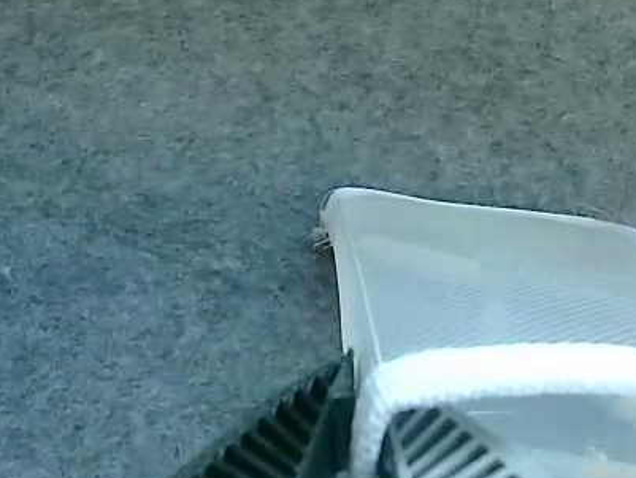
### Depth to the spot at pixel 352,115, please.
336 millimetres

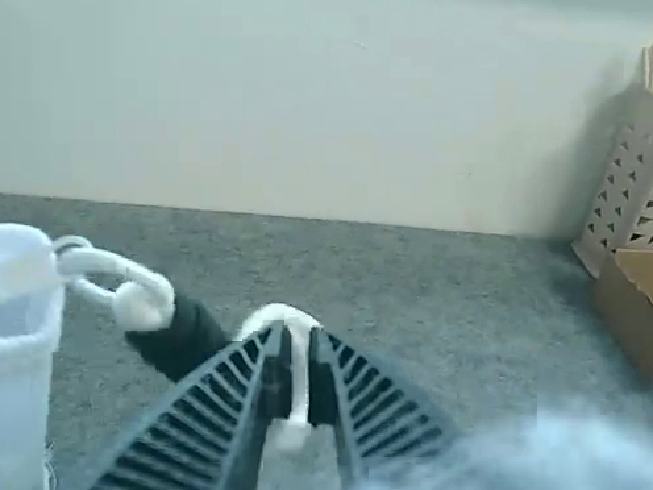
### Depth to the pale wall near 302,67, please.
492 millimetres

